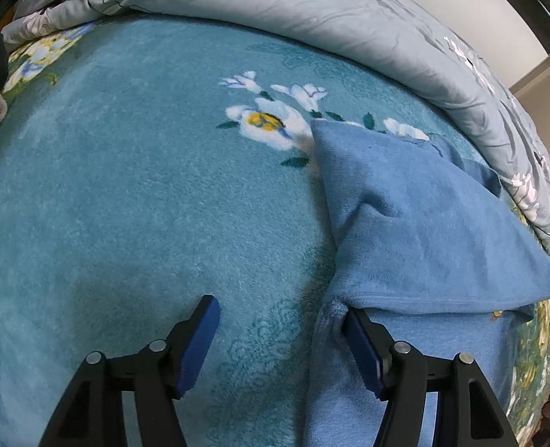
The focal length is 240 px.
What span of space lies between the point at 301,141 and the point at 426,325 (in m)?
0.161

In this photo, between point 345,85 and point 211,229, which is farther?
point 345,85

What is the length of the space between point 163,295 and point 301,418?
111 mm

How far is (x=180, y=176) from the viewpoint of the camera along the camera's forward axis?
13.8cm

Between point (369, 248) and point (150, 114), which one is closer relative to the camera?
point (369, 248)

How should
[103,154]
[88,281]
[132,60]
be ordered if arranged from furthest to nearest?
[132,60] > [103,154] > [88,281]

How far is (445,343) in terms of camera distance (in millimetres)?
128

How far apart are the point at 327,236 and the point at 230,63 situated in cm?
17.5

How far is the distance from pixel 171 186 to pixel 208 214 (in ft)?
0.101

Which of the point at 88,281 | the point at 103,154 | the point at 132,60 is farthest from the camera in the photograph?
the point at 132,60

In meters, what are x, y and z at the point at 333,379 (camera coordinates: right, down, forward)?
(0.034, 0.088, 0.111)

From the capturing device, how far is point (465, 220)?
0.458ft

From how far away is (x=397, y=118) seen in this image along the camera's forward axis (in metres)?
0.206

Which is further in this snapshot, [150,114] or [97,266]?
[150,114]

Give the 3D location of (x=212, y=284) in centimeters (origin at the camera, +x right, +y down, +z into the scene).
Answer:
(-3.4, 3.3, 12.4)

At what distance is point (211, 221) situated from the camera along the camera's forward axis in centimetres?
13.5

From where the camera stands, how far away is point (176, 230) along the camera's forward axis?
12.8 cm

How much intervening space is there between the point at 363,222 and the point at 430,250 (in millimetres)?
52

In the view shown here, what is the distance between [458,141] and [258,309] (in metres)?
0.319

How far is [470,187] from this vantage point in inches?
6.24

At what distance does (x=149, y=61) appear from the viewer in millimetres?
162

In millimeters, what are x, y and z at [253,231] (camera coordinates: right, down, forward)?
(-12, 5, 139)

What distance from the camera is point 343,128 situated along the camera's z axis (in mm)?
153
